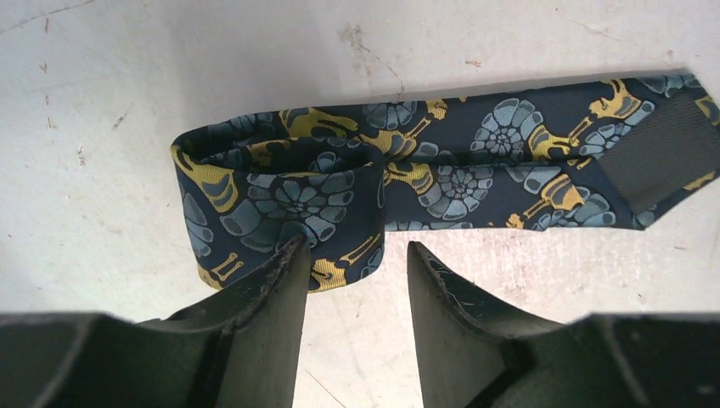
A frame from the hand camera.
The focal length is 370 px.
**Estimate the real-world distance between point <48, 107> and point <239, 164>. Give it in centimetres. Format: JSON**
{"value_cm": 10.3}

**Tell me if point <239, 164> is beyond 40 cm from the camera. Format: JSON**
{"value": false}

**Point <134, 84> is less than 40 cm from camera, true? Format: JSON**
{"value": true}

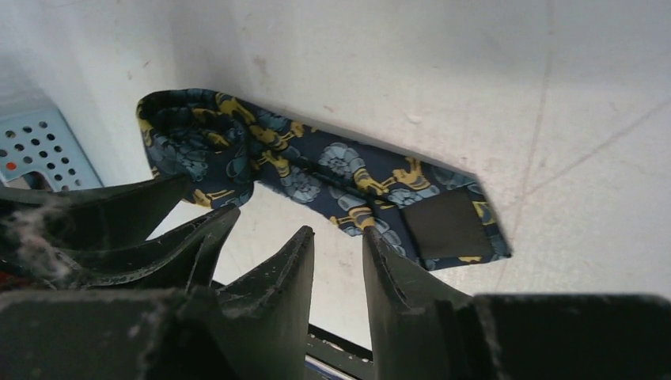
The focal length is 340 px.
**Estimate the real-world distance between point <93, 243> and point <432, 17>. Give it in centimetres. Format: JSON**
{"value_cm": 21.8}

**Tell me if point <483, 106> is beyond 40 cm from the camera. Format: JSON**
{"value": false}

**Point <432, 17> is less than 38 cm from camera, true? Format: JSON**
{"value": true}

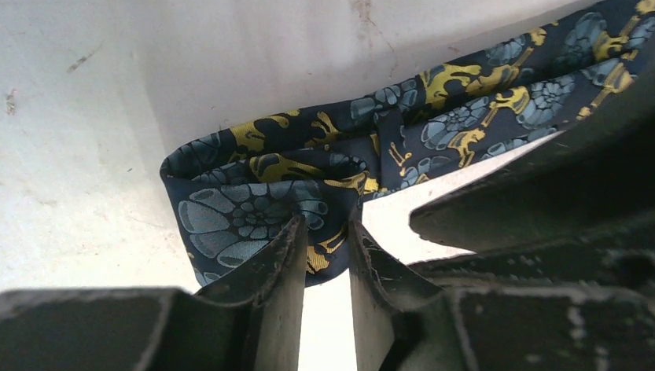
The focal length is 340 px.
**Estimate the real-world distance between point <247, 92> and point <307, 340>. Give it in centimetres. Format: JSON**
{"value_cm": 17.4}

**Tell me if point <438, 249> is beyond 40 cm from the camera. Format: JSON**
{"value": false}

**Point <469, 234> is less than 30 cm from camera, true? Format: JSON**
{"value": true}

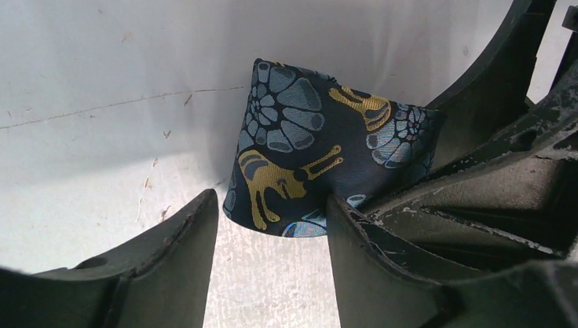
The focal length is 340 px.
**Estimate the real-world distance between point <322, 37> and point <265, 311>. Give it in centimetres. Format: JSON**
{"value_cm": 17.2}

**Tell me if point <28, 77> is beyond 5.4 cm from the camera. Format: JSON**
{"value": true}

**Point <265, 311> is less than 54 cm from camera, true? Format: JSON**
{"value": true}

